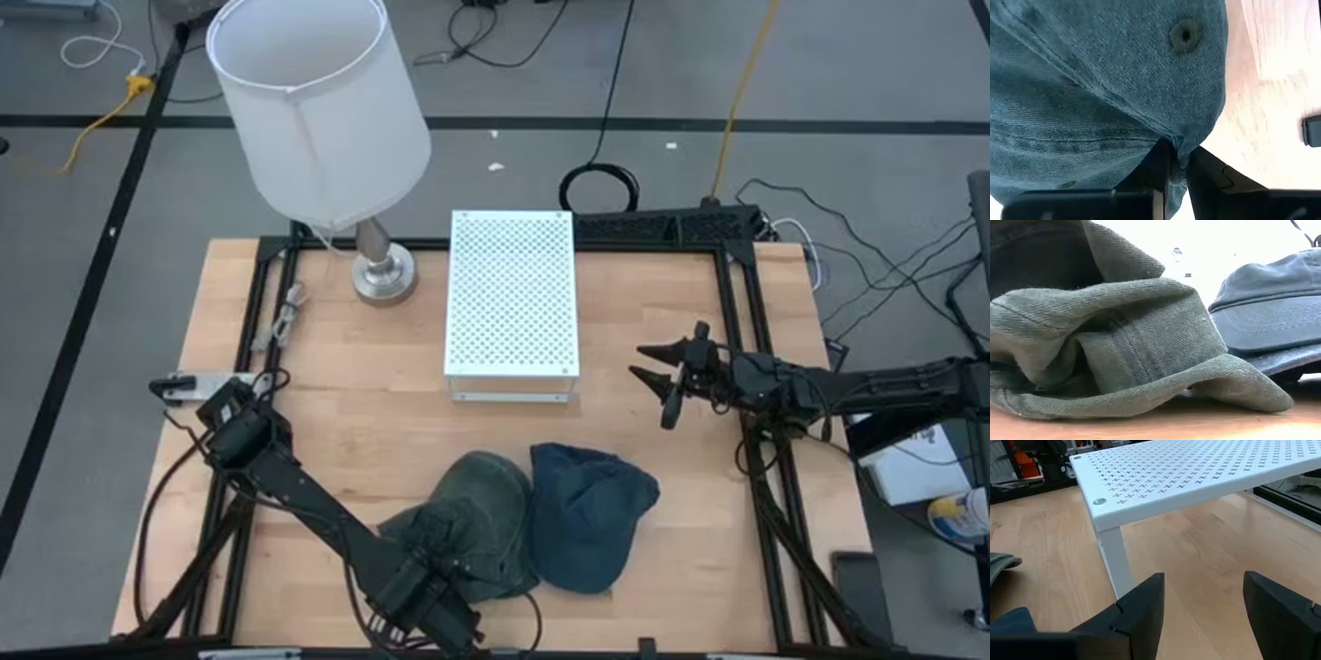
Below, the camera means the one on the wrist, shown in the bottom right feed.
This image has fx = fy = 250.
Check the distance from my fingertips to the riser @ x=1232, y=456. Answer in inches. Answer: 7.4 inches
